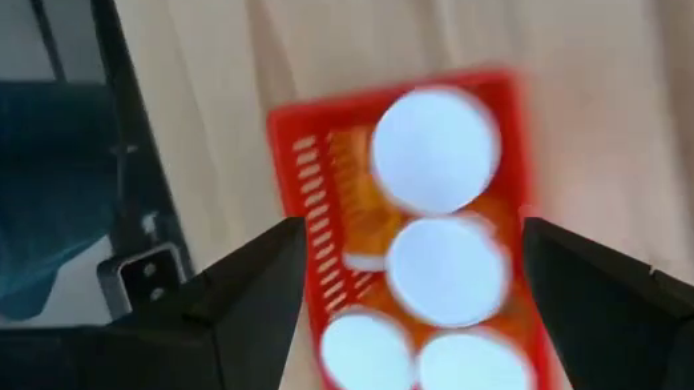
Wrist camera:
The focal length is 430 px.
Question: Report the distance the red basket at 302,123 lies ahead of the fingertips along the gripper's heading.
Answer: 10.2 cm

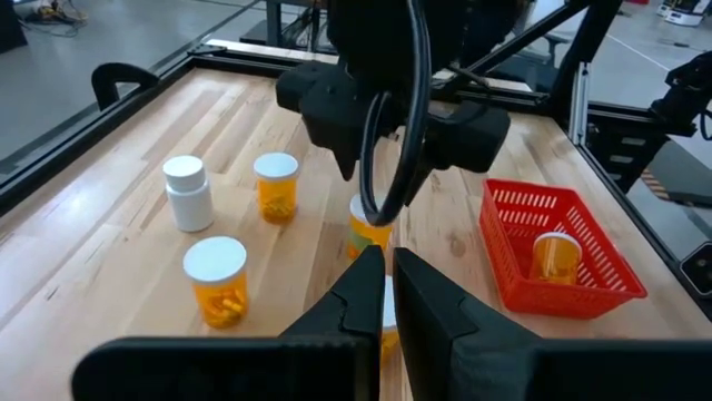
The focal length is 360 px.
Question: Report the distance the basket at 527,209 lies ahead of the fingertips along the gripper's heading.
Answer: 29.8 cm

